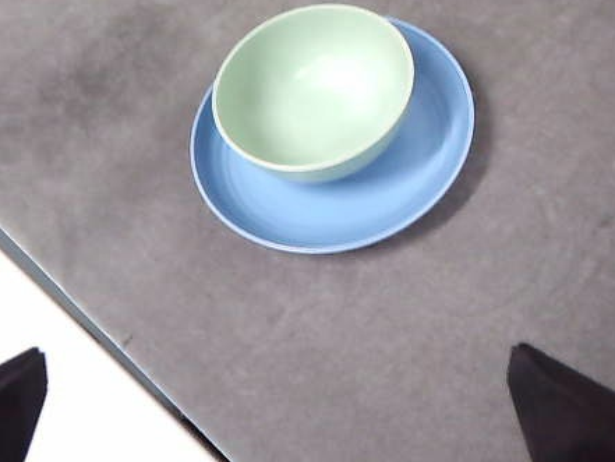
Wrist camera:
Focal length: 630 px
- Euclidean distance the bowl at [311, 91] to pixel [63, 53]: 0.249 m
- depth at the bowl at [311, 91]: 0.467 m
- pixel [283, 133] z distance from camera: 0.456 m
- lens-to-pixel [96, 2] distance: 0.580 m
- line length pixel [498, 203] to pixel [70, 359]: 0.305 m
- pixel [498, 203] camera distance: 0.414 m
- measured depth of pixel [63, 53]: 0.559 m
- pixel [225, 268] distance to camera: 0.435 m
